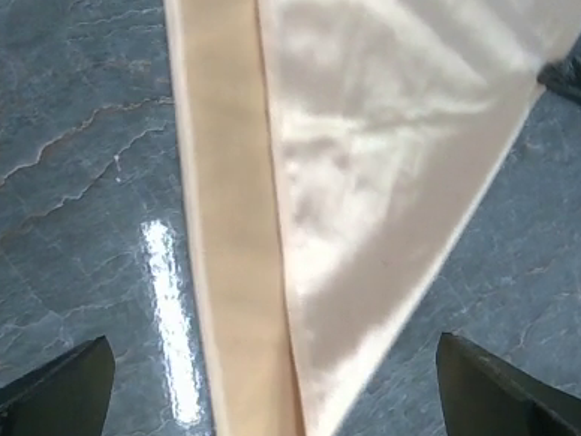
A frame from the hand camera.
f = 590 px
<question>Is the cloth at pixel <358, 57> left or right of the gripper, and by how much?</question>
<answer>Maybe 4.4 cm right.</answer>
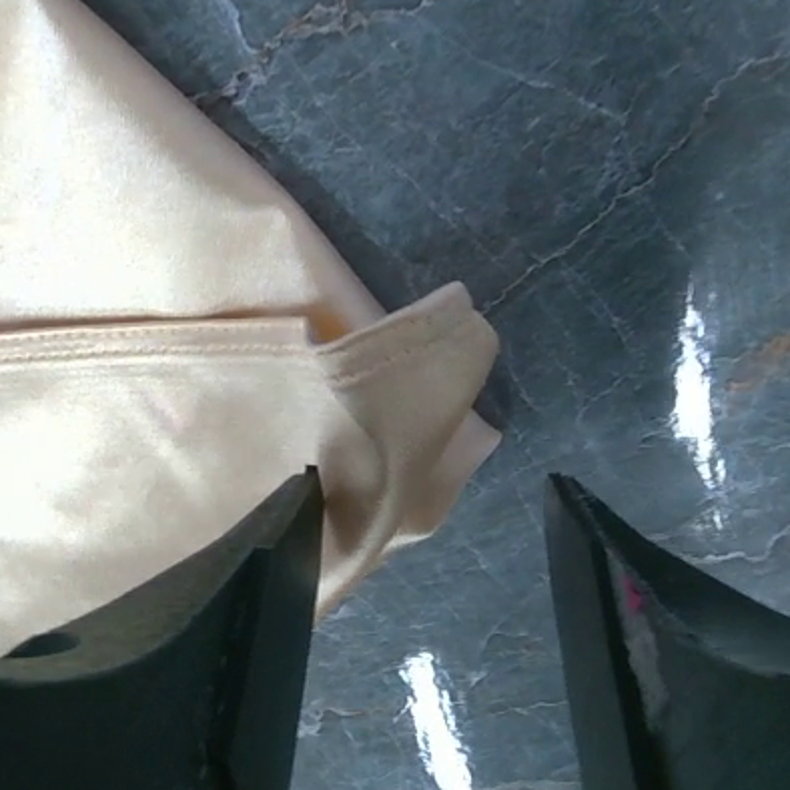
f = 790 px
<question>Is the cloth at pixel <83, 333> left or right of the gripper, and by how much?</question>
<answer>Maybe 7.8 cm left.</answer>
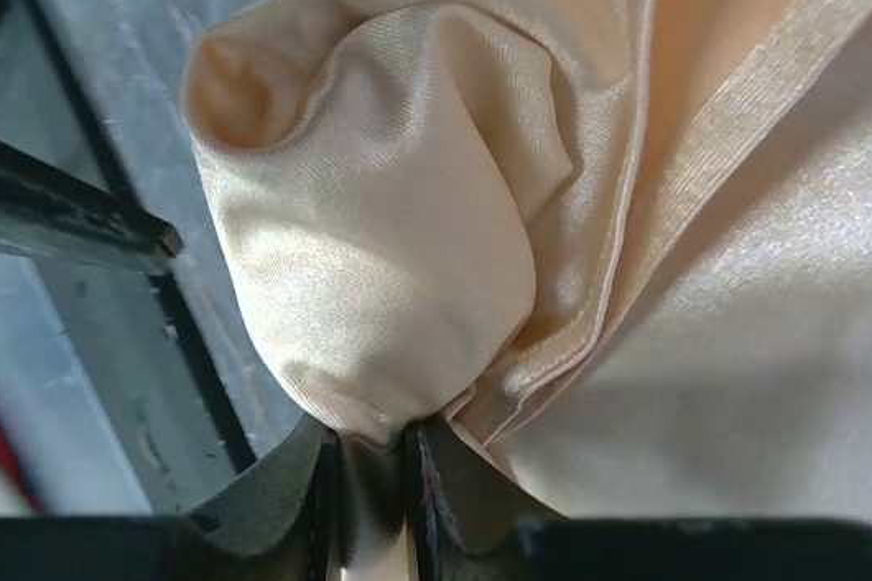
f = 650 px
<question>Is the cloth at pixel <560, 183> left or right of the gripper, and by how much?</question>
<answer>Maybe 3.0 cm right.</answer>
